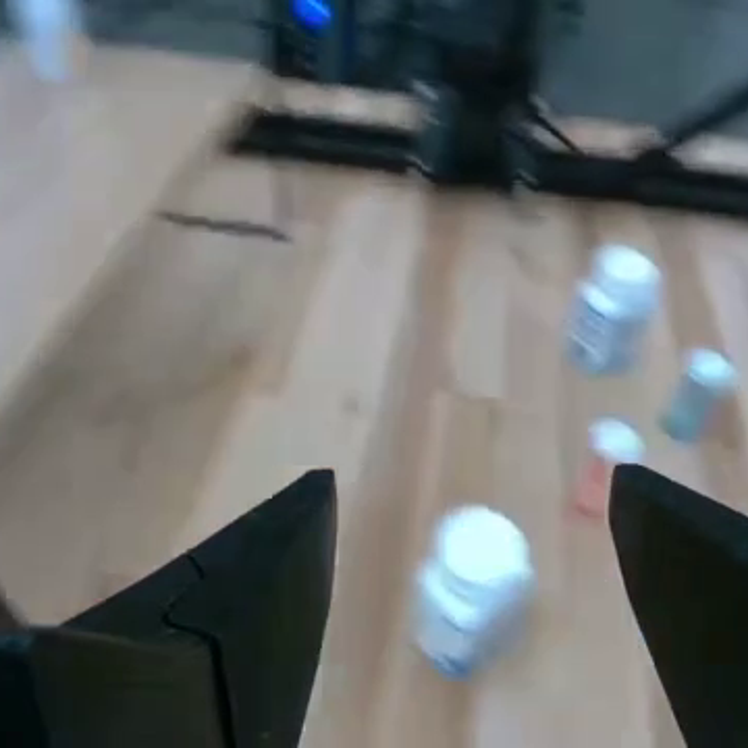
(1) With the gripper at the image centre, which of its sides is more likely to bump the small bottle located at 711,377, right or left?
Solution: Right.
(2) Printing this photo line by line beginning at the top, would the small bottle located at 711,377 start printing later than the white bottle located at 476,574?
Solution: No.
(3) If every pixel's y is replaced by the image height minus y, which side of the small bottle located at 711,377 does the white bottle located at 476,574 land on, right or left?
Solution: Left.
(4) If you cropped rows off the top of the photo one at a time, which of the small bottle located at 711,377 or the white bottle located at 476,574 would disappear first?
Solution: The small bottle.
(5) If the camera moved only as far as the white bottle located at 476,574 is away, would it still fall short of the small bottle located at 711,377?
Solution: Yes.
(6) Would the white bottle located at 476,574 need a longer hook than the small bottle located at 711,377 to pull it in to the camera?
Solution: No.
